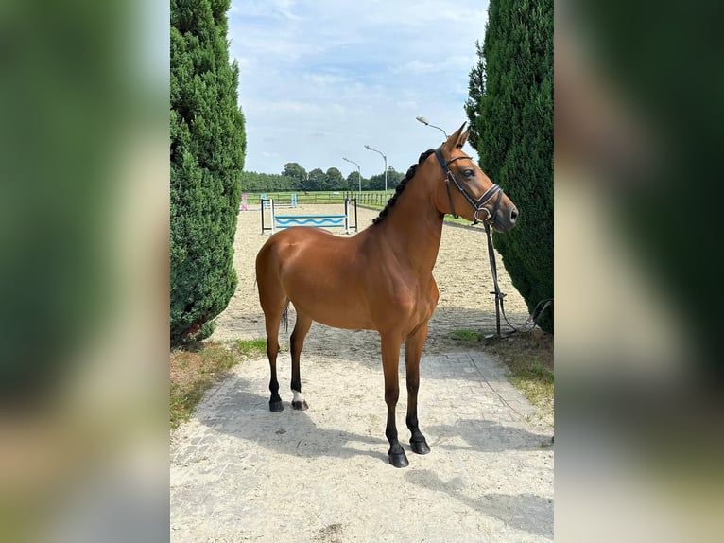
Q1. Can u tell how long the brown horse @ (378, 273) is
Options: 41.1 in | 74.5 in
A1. 74.5 in

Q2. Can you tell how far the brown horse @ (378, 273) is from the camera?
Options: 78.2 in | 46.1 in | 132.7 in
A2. 132.7 in

